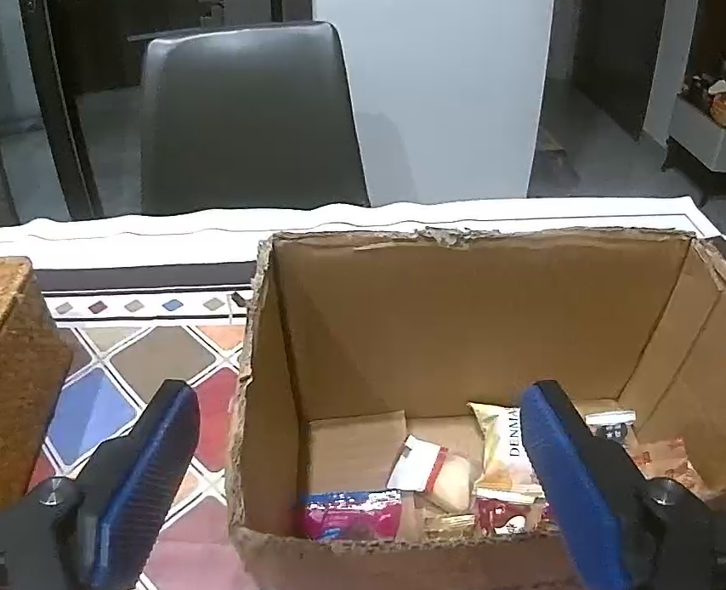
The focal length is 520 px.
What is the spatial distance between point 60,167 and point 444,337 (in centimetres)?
149.0

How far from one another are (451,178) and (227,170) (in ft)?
2.349

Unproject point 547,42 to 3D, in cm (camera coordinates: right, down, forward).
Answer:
(47.2, -63.2, 115.9)

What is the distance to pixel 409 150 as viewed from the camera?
1.341 metres

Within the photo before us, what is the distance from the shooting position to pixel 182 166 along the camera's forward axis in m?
0.886

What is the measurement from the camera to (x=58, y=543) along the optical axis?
2.60 inches

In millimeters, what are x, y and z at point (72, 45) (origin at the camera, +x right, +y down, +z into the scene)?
(-1863, -1553, 2683)

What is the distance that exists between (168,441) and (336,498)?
19.3 centimetres

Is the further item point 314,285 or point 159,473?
point 314,285

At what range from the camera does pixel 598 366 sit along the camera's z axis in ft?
1.014

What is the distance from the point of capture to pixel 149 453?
0.092 meters

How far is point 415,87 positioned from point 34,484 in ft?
3.906

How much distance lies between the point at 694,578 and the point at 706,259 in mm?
230

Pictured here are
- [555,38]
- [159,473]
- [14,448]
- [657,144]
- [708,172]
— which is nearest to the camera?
[159,473]

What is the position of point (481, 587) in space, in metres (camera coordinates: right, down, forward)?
(0.043, 0.109, 0.169)

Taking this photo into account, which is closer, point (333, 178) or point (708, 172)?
point (333, 178)

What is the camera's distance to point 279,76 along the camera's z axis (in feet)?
2.825

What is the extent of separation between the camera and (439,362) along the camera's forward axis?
11.75 inches

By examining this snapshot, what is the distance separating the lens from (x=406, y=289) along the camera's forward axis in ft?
0.854

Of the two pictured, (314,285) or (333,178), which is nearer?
(314,285)

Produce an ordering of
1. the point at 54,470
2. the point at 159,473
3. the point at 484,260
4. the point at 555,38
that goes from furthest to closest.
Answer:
the point at 555,38 > the point at 54,470 > the point at 484,260 > the point at 159,473

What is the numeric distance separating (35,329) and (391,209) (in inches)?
14.49

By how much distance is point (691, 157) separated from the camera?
2055 millimetres
